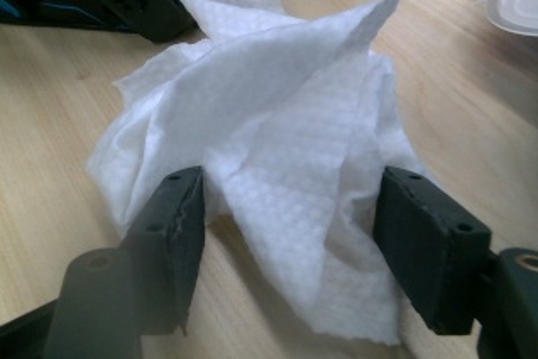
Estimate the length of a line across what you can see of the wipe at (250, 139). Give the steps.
True span ≈ 8.5 cm
Opposite edges: (119, 115), (429, 172)
Apparent span = sqrt((429 - 119)^2 + (172 - 115)^2) = 315 px
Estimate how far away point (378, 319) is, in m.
0.085
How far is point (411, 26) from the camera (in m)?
0.162
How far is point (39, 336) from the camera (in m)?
0.060
